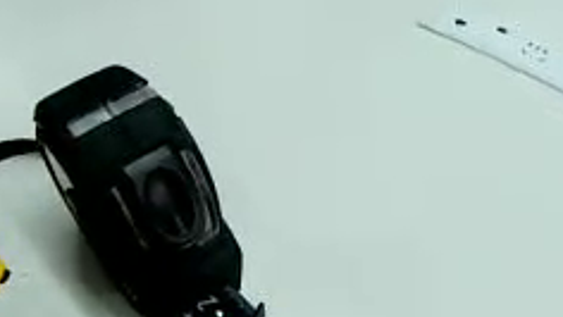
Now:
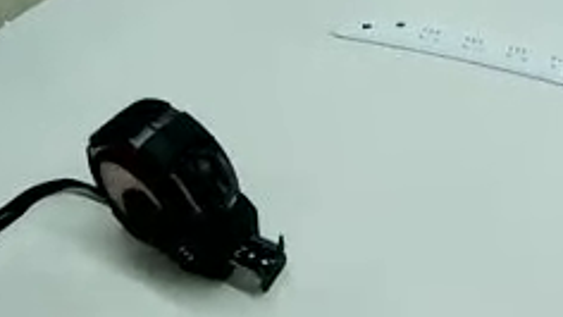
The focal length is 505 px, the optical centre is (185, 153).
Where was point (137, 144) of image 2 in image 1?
[76, 132]
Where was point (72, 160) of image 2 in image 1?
hidden
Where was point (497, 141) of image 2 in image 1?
out of view
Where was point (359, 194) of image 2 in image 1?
[394, 254]
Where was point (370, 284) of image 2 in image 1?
out of view
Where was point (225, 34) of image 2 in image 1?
out of view
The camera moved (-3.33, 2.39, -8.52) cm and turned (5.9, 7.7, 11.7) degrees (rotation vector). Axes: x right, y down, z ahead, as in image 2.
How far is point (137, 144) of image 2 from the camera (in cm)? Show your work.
In image 1: (76, 132)
Lens distortion: small
Corrected for the turn = (76, 132) rotated by (-5.9, -7.7, -11.7) degrees = (6, 215)
Parallax in x = 6 - 137 = -131 px
Pixels from centre = 6 - 185 = -179 px
Depth = (focal length × move right - pixels from centre × move ahead) / parallax = (505 × (-3.33) - (-179) × (-8.52)) / (-131) = (-1681.65 - 1525.08) / (-131) = -3206.73 / (-131) = 24.5 cm
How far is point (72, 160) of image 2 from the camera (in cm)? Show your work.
In image 1: hidden, so can't triangulate
Depth by eye ≈ 38.4 cm
